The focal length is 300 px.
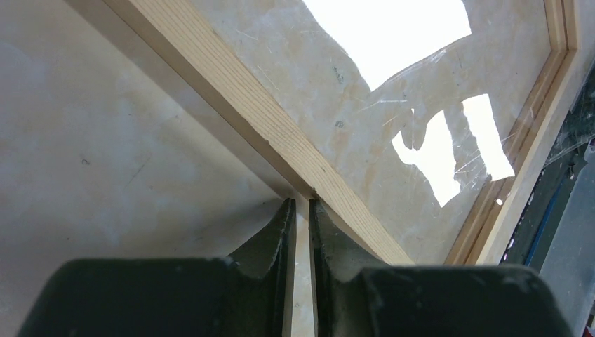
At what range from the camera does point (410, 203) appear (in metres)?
0.218

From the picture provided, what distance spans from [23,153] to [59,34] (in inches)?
1.51

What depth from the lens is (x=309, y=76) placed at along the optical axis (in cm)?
15.0

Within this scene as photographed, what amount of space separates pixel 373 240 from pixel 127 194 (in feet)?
0.406

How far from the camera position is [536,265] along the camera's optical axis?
1.319 feet

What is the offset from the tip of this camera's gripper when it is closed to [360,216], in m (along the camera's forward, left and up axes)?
(0.010, -0.030, -0.006)

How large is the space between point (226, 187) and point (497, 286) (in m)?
0.115

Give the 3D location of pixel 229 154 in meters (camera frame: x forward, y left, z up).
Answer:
(0.132, 0.032, 0.006)

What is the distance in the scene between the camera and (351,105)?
0.170m

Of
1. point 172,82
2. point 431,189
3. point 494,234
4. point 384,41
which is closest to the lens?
point 172,82

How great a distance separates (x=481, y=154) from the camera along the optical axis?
0.891 feet

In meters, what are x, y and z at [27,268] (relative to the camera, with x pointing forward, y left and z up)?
(0.097, 0.089, -0.032)

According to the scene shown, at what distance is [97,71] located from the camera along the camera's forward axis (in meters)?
0.100

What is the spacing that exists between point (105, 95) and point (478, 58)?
0.263m

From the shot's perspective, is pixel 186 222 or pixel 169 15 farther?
pixel 186 222

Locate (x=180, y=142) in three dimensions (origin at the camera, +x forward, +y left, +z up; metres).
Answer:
(0.119, 0.048, 0.010)

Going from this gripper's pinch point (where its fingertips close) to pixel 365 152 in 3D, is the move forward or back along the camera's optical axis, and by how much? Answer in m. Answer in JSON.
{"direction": "forward", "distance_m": 0.033}

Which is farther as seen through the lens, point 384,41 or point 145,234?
point 384,41

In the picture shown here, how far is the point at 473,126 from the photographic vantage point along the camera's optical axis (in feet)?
0.837

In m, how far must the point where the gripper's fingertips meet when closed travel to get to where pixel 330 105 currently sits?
0.056

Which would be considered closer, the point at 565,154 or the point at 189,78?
the point at 189,78

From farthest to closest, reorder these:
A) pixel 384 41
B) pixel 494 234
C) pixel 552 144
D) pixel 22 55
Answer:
pixel 552 144
pixel 494 234
pixel 384 41
pixel 22 55

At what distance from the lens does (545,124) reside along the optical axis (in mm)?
316

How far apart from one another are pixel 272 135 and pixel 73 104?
68 mm

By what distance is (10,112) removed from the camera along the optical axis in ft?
0.294

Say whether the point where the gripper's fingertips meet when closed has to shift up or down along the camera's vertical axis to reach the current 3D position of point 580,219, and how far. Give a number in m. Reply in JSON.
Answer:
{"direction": "down", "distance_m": 0.065}

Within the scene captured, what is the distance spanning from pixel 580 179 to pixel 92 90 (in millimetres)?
613
